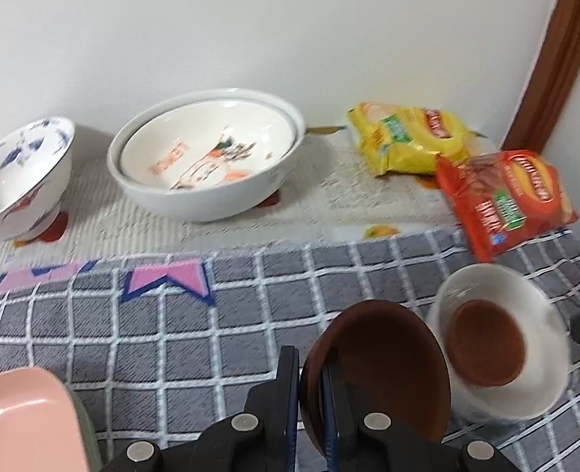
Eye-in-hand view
- Is the surface at (x=269, y=222) or the stacked large white bowl near (x=203, y=154) the nearer one? Tell me briefly.
- The surface at (x=269, y=222), it seems.
- For this image, determine the depth of the small brown bowl near (x=389, y=367). Give it in inches. Answer in a sentence.
- The small brown bowl near (x=389, y=367) sits about 5.2 in away.
- I'd like the distance from the camera to the red chip bag near (x=508, y=200). Give it in inches. Tell me briefly.
- Looks like 11.5 in.
- The yellow chip bag near (x=408, y=137): more than 30 in from the lens or not? Return a boolean.
- False
